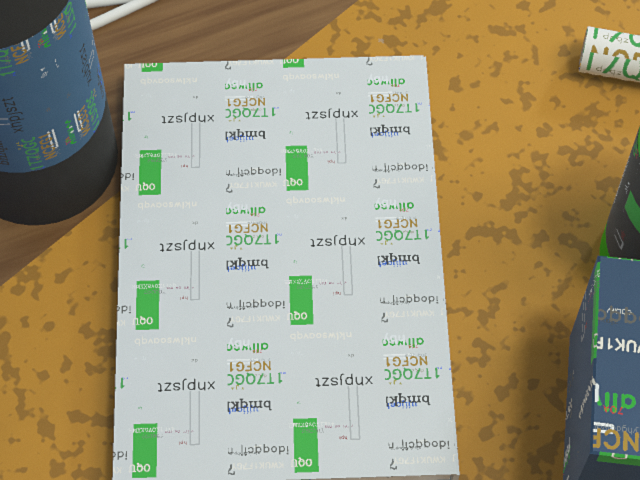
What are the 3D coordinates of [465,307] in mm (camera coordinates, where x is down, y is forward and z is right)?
(25, 573, 54)

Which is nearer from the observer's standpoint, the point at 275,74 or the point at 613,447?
the point at 613,447

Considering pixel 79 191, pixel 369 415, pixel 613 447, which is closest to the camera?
pixel 613 447

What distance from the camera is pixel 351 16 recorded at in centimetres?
63.4

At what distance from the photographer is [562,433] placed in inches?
21.64

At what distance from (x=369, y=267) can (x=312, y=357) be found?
0.04 metres

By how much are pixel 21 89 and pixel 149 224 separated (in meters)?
0.09

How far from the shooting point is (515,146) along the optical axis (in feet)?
1.99

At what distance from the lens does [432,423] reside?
53.8 cm

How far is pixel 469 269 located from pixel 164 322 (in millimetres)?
116

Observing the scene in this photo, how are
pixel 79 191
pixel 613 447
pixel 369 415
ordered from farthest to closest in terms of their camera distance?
pixel 79 191, pixel 369 415, pixel 613 447

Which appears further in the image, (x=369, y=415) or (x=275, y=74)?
(x=275, y=74)

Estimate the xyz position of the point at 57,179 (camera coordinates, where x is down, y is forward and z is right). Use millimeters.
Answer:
(-22, 564, -96)

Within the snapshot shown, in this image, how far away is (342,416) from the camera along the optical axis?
540 millimetres

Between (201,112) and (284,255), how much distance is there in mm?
70

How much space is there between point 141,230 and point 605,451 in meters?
0.20

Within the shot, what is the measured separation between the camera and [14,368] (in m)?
0.56

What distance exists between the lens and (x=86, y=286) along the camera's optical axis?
0.58m

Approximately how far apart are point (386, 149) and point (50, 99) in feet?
0.44

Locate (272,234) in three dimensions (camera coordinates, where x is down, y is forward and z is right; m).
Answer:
(-0.002, 0.573, -0.018)

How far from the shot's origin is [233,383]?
54.5 centimetres

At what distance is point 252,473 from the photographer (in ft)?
1.74
